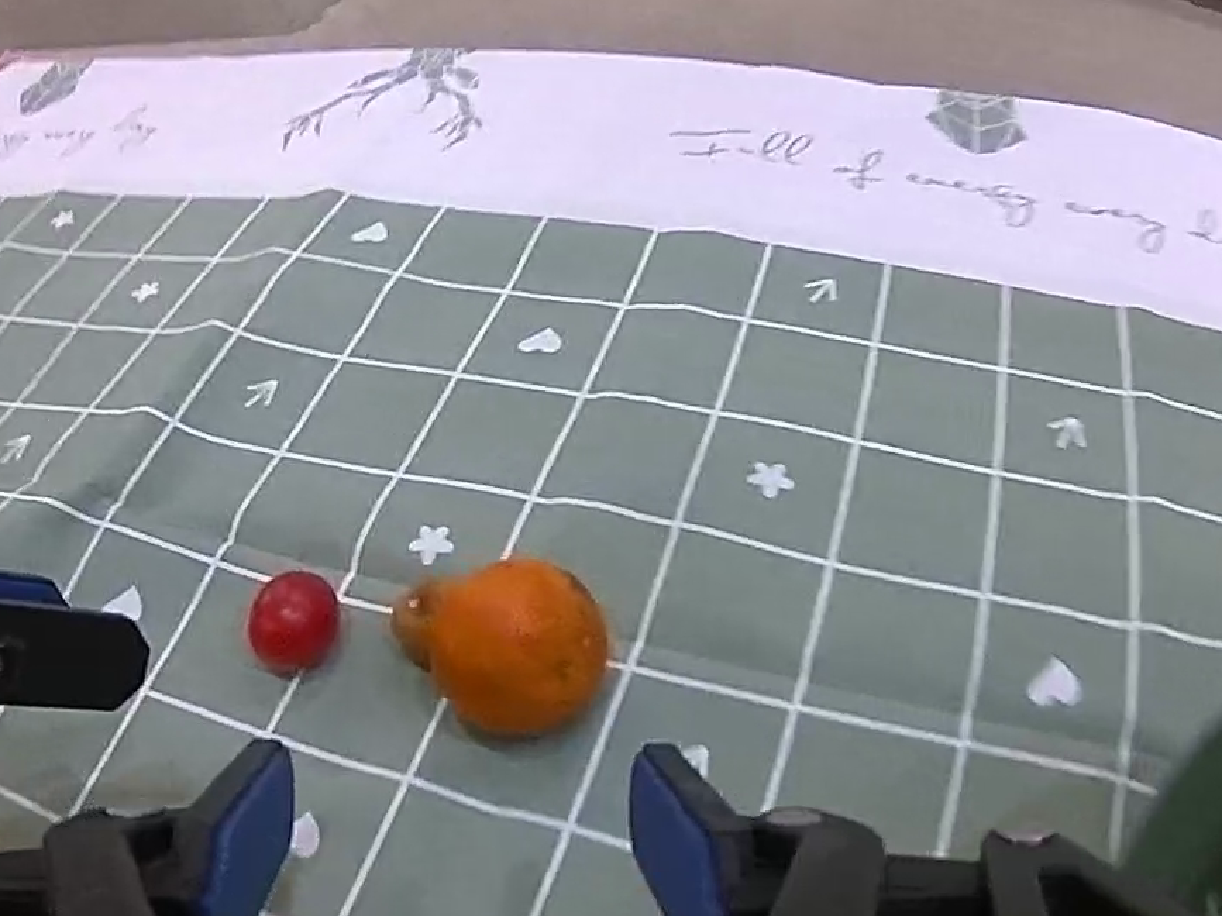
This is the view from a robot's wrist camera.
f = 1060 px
Counting the large orange @ (x=513, y=643) and the red fruit @ (x=293, y=617), how many lie further right in the image than the red fruit @ (x=293, y=617): one or none?
One
Pushing the red fruit @ (x=293, y=617) in a straight line until it touches the large orange @ (x=513, y=643): which way does the red fruit @ (x=293, y=617) travel in the camera's view, right or left?
Right
